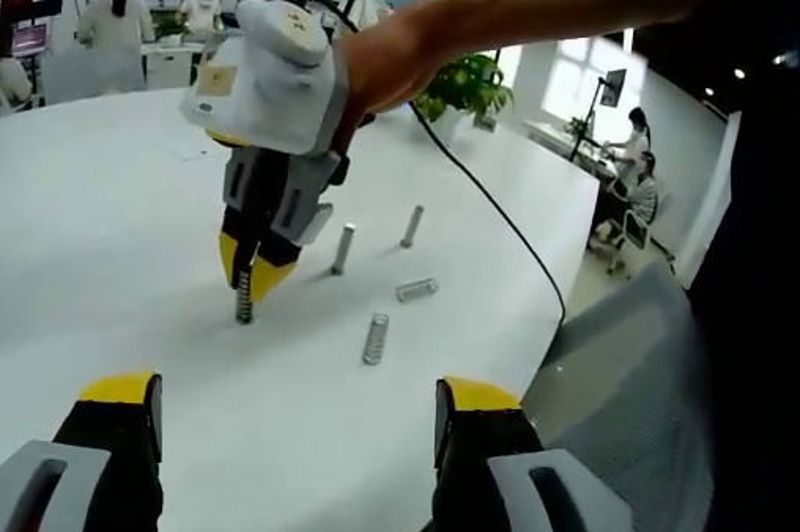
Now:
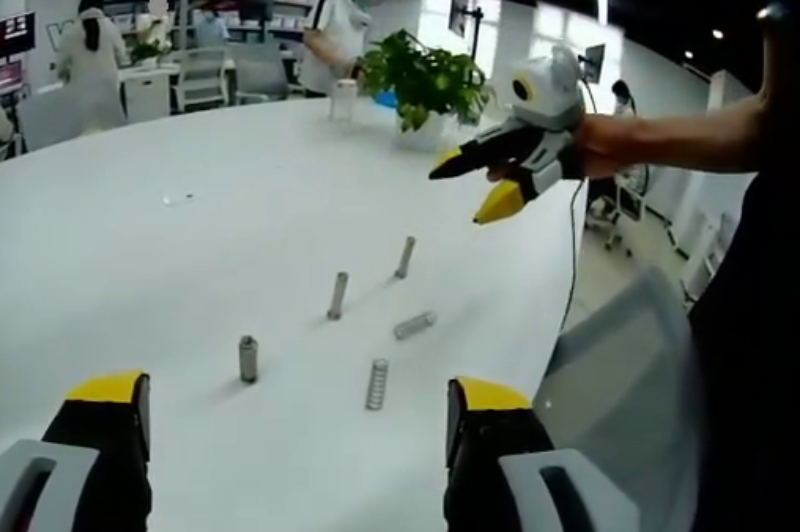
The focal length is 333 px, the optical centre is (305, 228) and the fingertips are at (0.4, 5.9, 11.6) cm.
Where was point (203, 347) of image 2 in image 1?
[200, 290]
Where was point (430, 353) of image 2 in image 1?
[431, 317]
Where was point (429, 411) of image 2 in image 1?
[425, 373]
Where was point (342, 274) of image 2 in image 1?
[348, 229]
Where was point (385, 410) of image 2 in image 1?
[382, 365]
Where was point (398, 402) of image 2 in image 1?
[396, 360]
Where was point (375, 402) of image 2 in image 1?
[373, 356]
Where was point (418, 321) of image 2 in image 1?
[420, 286]
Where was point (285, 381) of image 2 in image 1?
[283, 328]
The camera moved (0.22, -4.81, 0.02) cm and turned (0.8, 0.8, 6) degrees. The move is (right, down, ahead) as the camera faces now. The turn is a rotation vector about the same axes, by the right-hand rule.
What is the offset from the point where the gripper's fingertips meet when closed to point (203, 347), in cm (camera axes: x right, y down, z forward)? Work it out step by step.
In image 1: (200, 290)
Lens distortion: too large to triangulate
Depth ≈ 30.3 cm
Right of the camera ≈ -9.9 cm
Down from the camera ≈ 11.6 cm
Offset = (right, down, depth) − fingertips = (-9.9, 11.6, 30.3) − (0.4, 5.9, 11.6) = (-10.3, 5.7, 18.7) cm
Is that point where the fingertips would close? no
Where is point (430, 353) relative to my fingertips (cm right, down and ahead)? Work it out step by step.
In image 1: (431, 317)
Lens distortion: too large to triangulate
Depth ≈ 31.5 cm
Right of the camera ≈ 13.2 cm
Down from the camera ≈ 13.1 cm
Offset = (right, down, depth) − fingertips = (13.2, 13.1, 31.5) − (0.4, 5.9, 11.6) = (12.8, 7.2, 19.9) cm
Is that point where the fingertips would close? no
